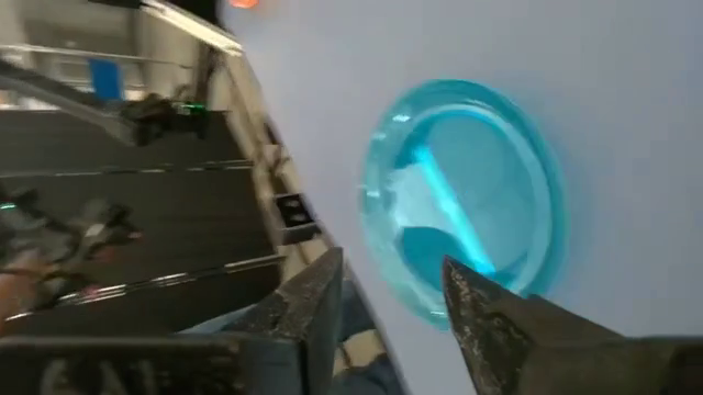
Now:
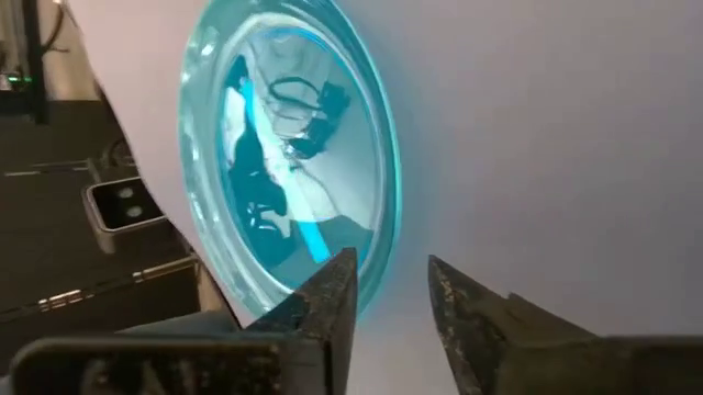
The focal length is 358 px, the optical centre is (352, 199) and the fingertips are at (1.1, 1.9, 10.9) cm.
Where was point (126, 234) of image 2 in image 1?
[293, 232]
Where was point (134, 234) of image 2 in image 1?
[298, 233]
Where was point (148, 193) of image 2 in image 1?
[303, 205]
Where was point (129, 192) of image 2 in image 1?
[296, 203]
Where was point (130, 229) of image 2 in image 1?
[296, 229]
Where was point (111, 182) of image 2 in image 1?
[285, 195]
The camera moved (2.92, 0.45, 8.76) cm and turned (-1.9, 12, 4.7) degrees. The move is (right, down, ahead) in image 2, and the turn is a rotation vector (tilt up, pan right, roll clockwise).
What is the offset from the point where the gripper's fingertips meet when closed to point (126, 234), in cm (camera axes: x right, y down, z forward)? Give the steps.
In image 1: (293, 232)
Lens distortion: small
With the camera's turn undone = (293, 232) rotated by (1.9, -12, -4.7) degrees = (215, 230)
Disparity in x = 215 - 126 = 89 px
Pixels from centre = 215 - 352 = -137 px
Depth = (focal length * move right - pixels from centre * move ahead) / disparity = (358 * 2.92 - (-137) * 8.76) / 89 = (1045.36 - (-1200.12)) / 89 = 2245.48 / 89 = 25.2 cm
Right of the camera ~ -16.1 cm
Down from the camera ~ 2.5 cm
Offset = (right, down, depth) - fingertips = (-16.1, 2.5, 25.2) - (1.1, 1.9, 10.9) = (-17.2, 0.6, 14.3) cm
Would the fingertips close on that exact spot? no
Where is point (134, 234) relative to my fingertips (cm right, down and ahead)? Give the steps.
In image 1: (298, 233)
Lens distortion: small
With the camera's turn undone = (298, 233) rotated by (1.9, -12, -4.7) degrees = (221, 230)
Disparity in x = 221 - 134 = 87 px
Pixels from centre = 221 - 352 = -131 px
Depth = (focal length * move right - pixels from centre * move ahead) / disparity = (358 * 2.92 - (-131) * 8.76) / 87 = (1045.36 - (-1147.56)) / 87 = 2192.92 / 87 = 25.2 cm
Right of the camera ~ -15.5 cm
Down from the camera ~ 2.5 cm
Offset = (right, down, depth) - fingertips = (-15.5, 2.5, 25.2) - (1.1, 1.9, 10.9) = (-16.6, 0.6, 14.3) cm
Would the fingertips close on that exact spot? no
